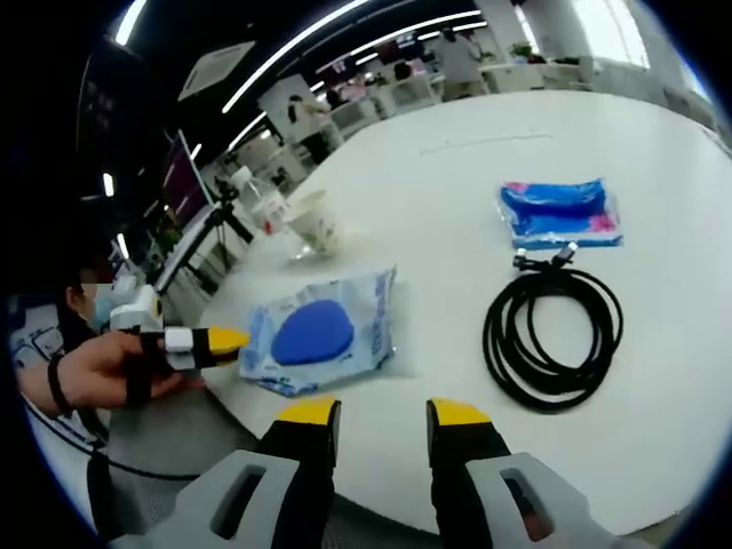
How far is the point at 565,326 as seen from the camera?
0.468ft

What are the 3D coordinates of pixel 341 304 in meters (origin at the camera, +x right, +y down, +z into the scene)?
(-0.037, 0.020, 0.251)

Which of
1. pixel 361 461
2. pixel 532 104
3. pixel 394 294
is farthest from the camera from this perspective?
pixel 532 104

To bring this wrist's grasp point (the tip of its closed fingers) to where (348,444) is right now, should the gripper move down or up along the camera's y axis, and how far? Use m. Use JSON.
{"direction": "down", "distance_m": 0.073}

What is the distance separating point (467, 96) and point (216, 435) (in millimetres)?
3167

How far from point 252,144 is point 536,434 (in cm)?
537.7

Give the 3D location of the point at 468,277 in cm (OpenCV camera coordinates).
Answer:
(8.6, -0.7, 21.7)

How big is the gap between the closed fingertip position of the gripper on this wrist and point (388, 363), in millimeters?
71

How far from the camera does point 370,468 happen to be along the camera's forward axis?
144mm

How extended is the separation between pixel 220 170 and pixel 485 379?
562.4 cm

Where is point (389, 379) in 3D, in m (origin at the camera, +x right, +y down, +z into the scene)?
(0.010, 0.077, 0.189)

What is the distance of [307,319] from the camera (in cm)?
25.4

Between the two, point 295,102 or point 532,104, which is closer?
point 532,104

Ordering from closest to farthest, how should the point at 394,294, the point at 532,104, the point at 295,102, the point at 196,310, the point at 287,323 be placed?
1. the point at 394,294
2. the point at 287,323
3. the point at 532,104
4. the point at 196,310
5. the point at 295,102

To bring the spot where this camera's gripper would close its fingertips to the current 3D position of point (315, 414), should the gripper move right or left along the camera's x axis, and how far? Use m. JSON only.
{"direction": "left", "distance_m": 0.036}

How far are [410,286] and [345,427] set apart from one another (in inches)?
5.79

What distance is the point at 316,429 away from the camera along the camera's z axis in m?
0.07

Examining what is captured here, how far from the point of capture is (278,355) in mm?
242

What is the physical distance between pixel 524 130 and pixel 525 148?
0.347 feet

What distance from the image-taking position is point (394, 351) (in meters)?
0.20

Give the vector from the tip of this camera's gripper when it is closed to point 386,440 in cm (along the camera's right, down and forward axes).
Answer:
(-0.5, 6.2, 2.7)

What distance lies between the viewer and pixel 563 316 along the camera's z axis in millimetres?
148

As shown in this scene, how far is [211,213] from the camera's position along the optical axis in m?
0.47

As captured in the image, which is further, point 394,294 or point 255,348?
point 255,348

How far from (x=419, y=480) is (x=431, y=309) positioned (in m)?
0.15

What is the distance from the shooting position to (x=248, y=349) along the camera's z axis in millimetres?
274

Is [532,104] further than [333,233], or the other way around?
[532,104]
